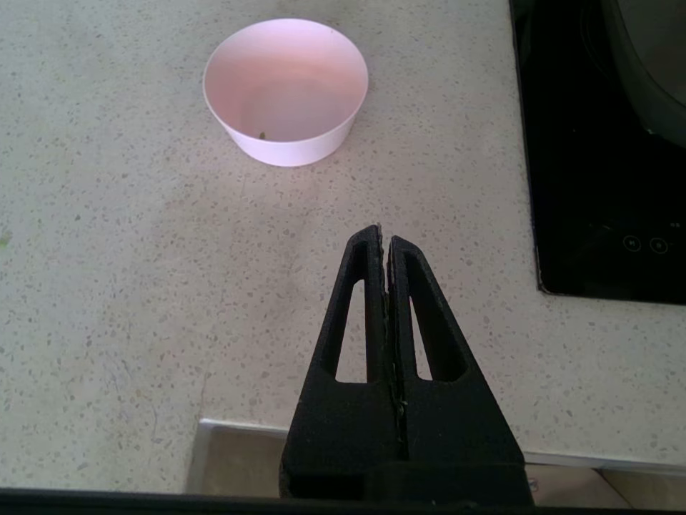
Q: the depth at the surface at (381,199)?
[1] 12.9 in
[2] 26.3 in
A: 1
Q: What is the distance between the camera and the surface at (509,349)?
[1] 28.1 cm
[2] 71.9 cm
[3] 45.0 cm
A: 1
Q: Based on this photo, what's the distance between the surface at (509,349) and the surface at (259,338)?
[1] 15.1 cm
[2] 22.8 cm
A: 1
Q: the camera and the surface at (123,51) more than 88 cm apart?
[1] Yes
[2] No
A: 2
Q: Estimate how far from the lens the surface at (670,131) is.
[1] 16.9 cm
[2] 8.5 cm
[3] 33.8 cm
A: 3
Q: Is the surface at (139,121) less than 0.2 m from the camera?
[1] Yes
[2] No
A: 2
